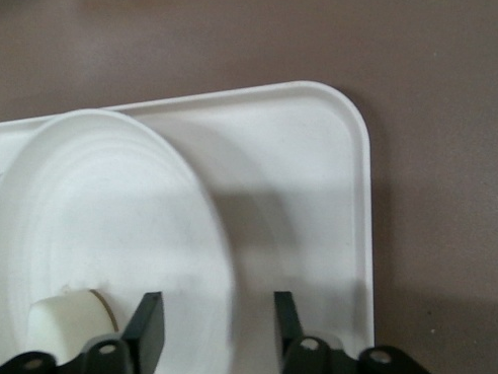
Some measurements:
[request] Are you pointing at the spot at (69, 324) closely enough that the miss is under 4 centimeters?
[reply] no
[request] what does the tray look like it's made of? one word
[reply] Plastic
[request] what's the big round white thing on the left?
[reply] It's a white plate.
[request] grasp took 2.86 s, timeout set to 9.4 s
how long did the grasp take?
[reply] The grasp took 2.86 s.
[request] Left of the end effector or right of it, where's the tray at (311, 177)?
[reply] right
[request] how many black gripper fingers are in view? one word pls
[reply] Two
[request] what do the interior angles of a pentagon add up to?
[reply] They add up to 540 degrees.
